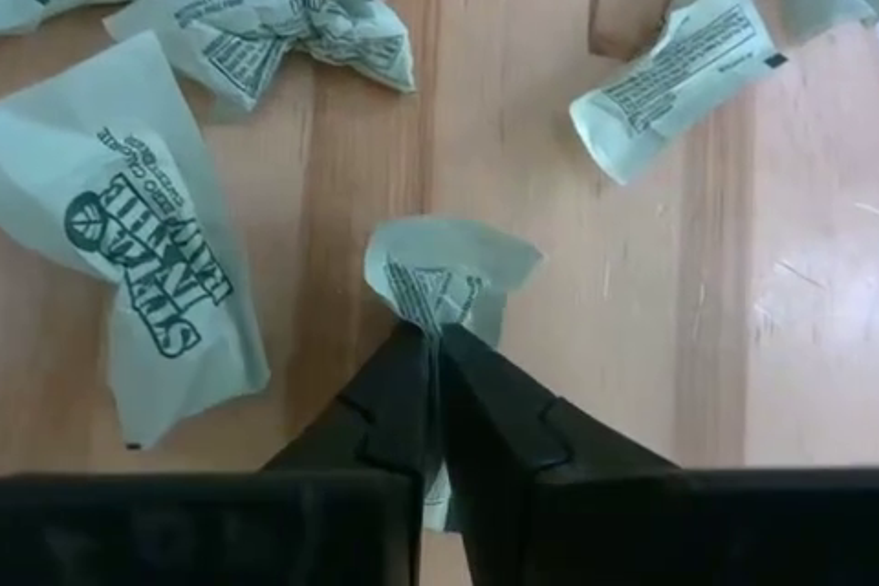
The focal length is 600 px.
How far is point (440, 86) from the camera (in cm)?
11.7
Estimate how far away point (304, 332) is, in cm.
10.8
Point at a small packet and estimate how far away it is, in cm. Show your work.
Pixel: (79, 158)
Endpoints: (38, 85), (190, 414)
Size in the image = sqrt((190 - 38)^2 + (414 - 85)^2) = 362 px
Physical size ≈ 5.4 cm
Distance = focal length * physical size / size in the image = 600 * 5.4 / 362 = 9.0 cm
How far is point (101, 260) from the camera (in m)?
0.09
